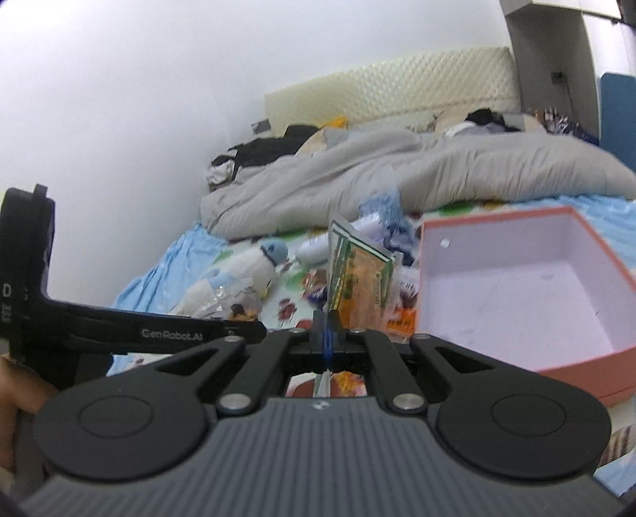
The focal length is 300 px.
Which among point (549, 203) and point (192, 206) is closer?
point (549, 203)

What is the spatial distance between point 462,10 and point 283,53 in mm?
1366

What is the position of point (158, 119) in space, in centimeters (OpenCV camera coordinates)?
(-107.4, -83.3, 159.8)

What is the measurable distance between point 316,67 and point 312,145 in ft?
3.288

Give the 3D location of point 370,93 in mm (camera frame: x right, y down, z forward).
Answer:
(331, -1038, 1797)

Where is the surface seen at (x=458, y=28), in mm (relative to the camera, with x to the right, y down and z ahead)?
(927, -1483, 1442)

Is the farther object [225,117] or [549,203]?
[225,117]

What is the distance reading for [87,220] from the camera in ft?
3.797

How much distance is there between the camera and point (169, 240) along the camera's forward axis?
67.20 inches

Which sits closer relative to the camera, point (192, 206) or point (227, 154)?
point (192, 206)

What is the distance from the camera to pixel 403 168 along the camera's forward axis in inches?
31.75

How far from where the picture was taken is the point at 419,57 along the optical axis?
5.213 ft

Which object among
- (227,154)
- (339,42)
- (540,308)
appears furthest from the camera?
(227,154)

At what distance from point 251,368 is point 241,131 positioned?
2529mm

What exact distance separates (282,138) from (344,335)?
1.767 metres

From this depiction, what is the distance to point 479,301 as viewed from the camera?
455 mm

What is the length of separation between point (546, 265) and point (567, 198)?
32.6cm

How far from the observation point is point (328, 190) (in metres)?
0.885

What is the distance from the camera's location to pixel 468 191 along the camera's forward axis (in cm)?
73.3

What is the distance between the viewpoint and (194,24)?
181.8cm

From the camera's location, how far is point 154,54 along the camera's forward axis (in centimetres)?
148.3

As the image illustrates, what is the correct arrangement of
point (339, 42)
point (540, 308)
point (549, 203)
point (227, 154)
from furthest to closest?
point (227, 154)
point (339, 42)
point (549, 203)
point (540, 308)

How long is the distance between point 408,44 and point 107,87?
6.395 feet
